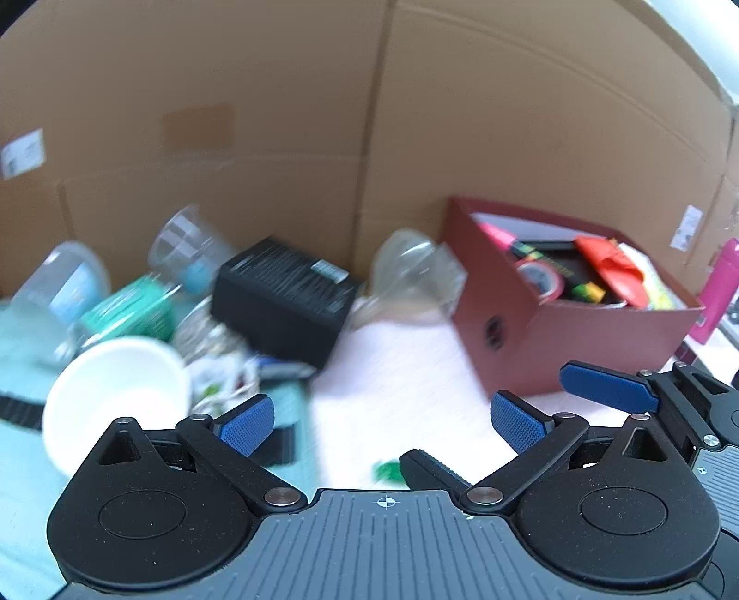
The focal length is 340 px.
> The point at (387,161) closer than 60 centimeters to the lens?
yep
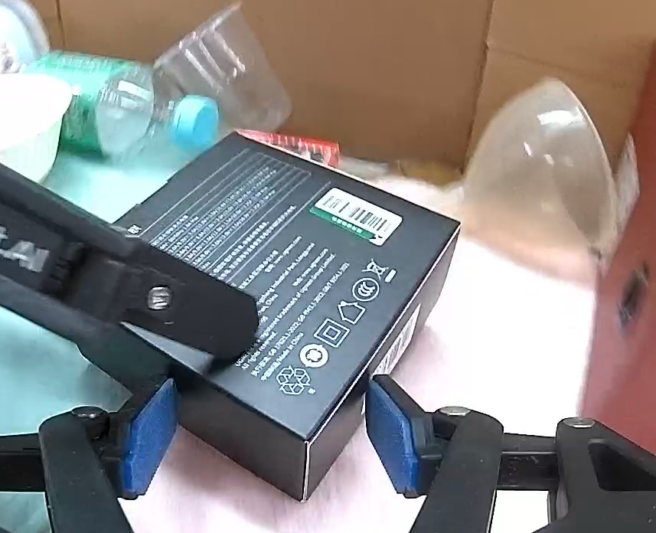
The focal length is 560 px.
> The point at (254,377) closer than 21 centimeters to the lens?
yep
